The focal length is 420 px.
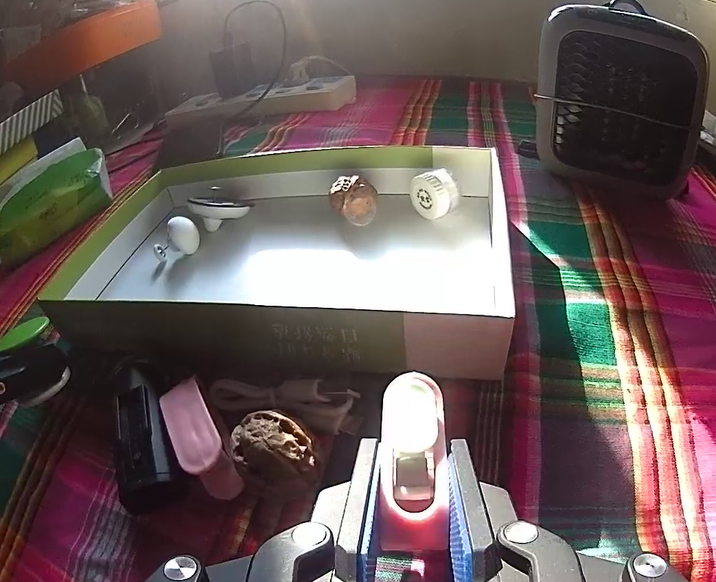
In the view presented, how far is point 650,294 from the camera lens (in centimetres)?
18.0

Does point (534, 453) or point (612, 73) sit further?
point (612, 73)

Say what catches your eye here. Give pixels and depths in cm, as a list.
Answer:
- small fan (621, 99): 21.3 cm
- small pink oblong gadget (412, 435): 10.7 cm
- black stapler (141, 442): 13.3 cm
- walnut (272, 446): 12.1 cm

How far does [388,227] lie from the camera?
9.58 inches

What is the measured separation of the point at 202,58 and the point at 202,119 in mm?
203

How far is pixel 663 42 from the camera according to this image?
0.18m

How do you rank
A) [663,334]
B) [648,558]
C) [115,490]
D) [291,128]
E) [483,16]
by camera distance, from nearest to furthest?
[648,558]
[115,490]
[663,334]
[291,128]
[483,16]

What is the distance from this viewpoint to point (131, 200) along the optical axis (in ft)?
0.86

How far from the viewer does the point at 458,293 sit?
0.639ft

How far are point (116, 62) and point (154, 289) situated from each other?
0.51m

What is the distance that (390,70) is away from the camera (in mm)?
555

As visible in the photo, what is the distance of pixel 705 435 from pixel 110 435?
0.26 m

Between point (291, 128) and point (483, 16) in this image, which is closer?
point (291, 128)

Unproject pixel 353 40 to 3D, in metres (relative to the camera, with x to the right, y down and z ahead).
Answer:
(-0.016, -0.364, 0.537)

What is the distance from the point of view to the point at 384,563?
111mm

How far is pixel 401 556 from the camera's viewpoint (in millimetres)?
112

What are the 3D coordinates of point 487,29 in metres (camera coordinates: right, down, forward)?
(0.159, -0.362, 0.476)

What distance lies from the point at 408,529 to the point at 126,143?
631 mm
